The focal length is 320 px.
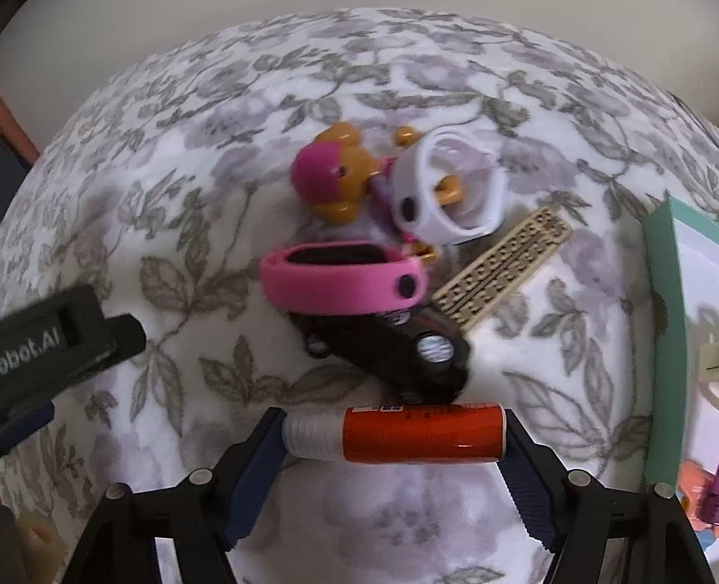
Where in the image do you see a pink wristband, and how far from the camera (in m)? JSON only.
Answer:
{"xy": [344, 283], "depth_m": 0.100}

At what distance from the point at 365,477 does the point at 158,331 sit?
12.7 cm

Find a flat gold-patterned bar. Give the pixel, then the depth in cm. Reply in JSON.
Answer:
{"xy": [504, 275], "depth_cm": 12.3}

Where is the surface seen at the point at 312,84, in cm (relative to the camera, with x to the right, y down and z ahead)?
(-4.0, -16.5, 21.6)

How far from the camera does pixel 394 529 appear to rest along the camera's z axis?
10.1 centimetres

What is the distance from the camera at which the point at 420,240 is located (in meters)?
0.135

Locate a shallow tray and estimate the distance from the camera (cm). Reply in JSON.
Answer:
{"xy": [662, 296], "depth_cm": 11.0}

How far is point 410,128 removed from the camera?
0.143 meters

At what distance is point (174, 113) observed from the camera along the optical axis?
0.244 meters

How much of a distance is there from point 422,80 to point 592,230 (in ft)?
0.531

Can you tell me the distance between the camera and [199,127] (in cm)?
20.9

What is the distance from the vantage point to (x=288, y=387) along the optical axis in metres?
0.130

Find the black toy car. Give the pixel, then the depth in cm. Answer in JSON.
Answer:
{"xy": [391, 349], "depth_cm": 10.1}

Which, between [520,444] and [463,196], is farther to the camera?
[463,196]

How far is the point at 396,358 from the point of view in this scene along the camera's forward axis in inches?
3.95

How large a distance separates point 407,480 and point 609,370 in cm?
10.5

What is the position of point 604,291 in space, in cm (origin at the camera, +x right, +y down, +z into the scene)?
(12.2, -0.4, 12.8)

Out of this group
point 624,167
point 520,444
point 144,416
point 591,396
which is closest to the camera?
point 520,444

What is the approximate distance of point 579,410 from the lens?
0.359 ft

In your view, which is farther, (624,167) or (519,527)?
(624,167)

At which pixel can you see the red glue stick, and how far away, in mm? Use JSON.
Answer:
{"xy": [407, 433], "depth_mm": 91}

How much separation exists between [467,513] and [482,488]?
12mm

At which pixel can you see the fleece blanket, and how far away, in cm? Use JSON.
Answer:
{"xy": [171, 191], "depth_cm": 18.9}
